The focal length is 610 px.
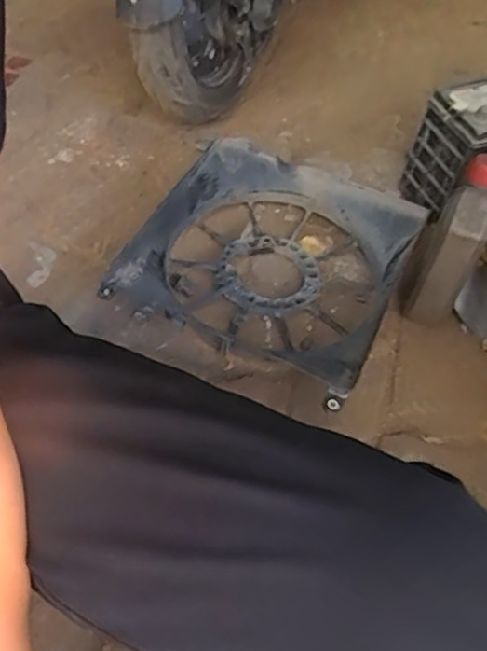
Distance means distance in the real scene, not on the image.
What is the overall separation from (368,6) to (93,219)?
1000 mm

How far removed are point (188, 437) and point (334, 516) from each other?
80 mm

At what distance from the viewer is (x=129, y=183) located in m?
1.077

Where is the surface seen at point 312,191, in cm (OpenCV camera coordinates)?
(11.4, -22.5, 102.3)

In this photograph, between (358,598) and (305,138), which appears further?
(305,138)

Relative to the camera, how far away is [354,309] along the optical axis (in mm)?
944

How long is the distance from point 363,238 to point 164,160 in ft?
1.317

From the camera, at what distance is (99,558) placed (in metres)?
0.298

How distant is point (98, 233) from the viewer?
977mm

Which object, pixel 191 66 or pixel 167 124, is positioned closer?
pixel 191 66

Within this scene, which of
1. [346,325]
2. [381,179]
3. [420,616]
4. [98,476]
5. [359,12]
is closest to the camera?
[420,616]

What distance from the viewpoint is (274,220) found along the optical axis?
1072mm

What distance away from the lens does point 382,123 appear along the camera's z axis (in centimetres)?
130.9

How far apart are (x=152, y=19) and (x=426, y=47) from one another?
868 millimetres

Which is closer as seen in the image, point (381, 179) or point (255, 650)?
point (255, 650)

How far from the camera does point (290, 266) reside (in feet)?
3.206

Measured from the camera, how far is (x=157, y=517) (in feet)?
0.927

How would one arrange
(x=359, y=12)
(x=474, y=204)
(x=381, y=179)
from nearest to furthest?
1. (x=474, y=204)
2. (x=381, y=179)
3. (x=359, y=12)

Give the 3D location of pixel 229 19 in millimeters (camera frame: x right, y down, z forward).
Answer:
(-25, -525, 1026)

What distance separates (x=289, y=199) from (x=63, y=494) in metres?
0.808

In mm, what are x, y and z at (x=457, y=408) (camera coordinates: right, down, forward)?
(290, 113, 853)

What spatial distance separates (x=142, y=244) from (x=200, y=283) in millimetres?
109

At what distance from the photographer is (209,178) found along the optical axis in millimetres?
996
